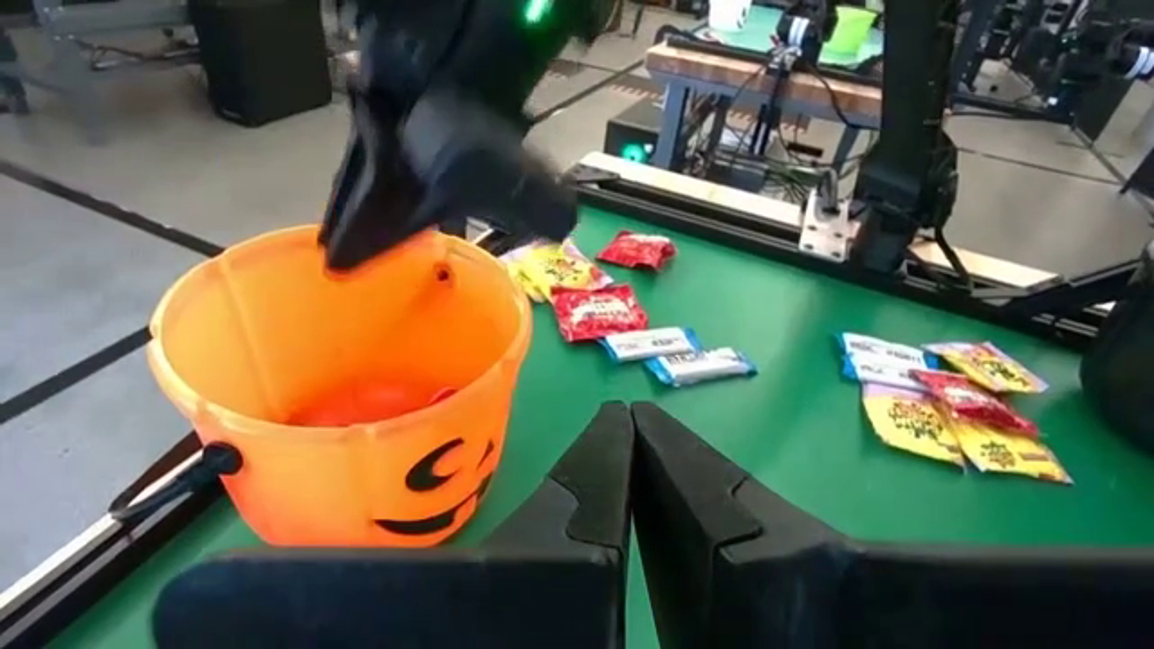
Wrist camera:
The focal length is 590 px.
Of the two sideways gaps around the orange bucket at 374,354, is the gap to the left border the larger one?
No.
If a sheet were pulled sideways across the picture so it covered the red candy packet at 599,312 before the yellow packet at 911,426, which side would it come from, right or left?
Left.
Suppose the planner mirrors the frame horizontally. Which side, right or left, holds the yellow packet at 911,426?
Left.
Cropping slivers off the image's lower edge, which object is lost sooner, the red candy packet at 599,312 or the yellow packet at 911,426?
The yellow packet.
